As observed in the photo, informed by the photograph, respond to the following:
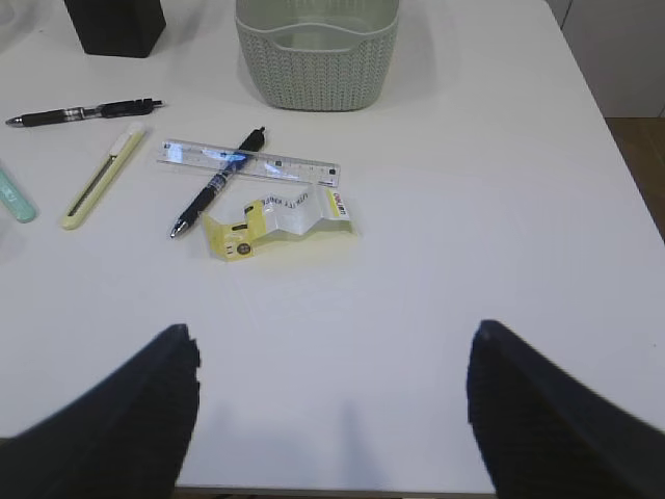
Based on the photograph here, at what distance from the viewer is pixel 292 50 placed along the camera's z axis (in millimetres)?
448

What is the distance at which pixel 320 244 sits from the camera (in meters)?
0.416

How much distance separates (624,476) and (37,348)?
387 mm

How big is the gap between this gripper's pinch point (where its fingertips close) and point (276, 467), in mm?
226

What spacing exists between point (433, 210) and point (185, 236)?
0.689ft

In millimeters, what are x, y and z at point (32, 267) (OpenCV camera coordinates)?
(-235, 29, 401)

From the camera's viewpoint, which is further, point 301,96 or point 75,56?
point 75,56

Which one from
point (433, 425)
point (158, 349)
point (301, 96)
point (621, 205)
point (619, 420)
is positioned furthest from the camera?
point (301, 96)

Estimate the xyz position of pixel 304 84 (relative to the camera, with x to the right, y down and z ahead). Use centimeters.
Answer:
(-2.8, -13.8, 48.5)

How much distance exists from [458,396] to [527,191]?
0.669 feet

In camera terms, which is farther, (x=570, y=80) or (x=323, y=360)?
(x=570, y=80)

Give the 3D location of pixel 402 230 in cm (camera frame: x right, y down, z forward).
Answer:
(5.7, 0.0, 42.5)

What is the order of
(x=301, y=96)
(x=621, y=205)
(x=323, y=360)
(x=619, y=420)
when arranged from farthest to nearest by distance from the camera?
(x=301, y=96) > (x=621, y=205) > (x=323, y=360) > (x=619, y=420)

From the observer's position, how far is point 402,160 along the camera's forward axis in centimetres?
47.7

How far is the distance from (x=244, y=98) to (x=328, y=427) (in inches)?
13.70

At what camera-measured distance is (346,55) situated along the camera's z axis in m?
0.453

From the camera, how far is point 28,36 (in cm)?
60.4

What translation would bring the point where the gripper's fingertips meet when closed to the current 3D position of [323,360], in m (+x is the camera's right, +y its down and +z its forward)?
(-0.006, 0.065, 0.233)

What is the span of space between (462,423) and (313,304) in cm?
13.1

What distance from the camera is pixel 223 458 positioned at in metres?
0.314

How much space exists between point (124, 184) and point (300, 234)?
17.6cm

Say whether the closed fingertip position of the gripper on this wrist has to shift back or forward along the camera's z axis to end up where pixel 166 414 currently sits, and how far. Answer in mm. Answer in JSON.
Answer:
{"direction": "back", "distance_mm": 22}

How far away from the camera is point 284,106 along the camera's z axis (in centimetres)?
51.6

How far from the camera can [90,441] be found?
2.86 inches

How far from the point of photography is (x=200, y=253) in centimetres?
41.0

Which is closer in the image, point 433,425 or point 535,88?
point 433,425

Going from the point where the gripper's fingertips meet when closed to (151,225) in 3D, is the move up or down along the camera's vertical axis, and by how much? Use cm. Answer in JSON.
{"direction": "up", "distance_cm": 3.0}
